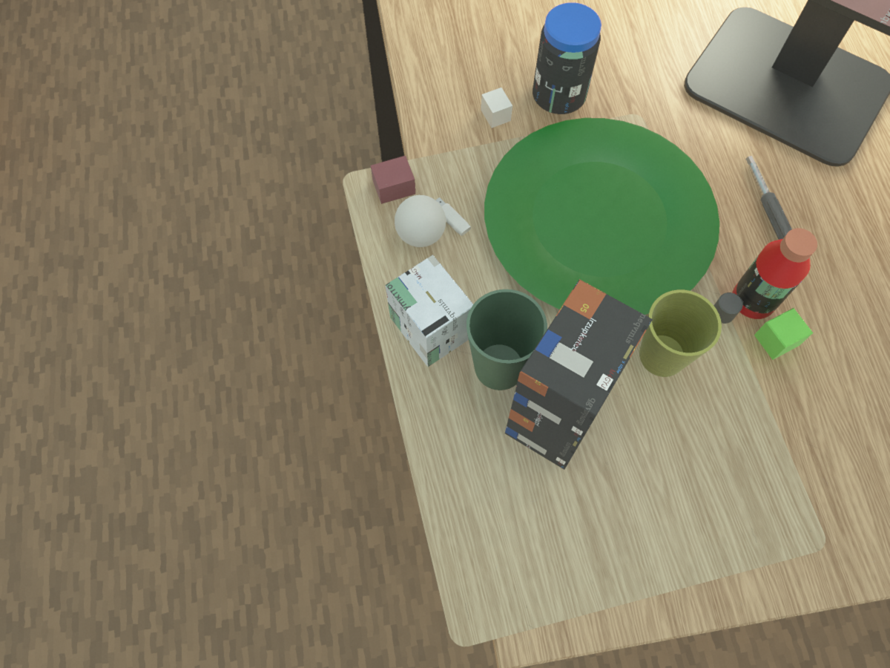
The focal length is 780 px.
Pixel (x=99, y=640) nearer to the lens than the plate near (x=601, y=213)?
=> Nope
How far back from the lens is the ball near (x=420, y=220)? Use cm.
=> 83.5 cm
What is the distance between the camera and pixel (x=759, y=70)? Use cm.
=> 97.3 cm
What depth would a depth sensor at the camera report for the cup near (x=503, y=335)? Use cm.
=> 81.5 cm
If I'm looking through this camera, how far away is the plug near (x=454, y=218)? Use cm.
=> 88.9 cm
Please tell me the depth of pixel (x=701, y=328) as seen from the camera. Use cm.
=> 78.5 cm
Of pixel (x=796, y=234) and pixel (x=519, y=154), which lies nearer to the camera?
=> Pixel (x=796, y=234)
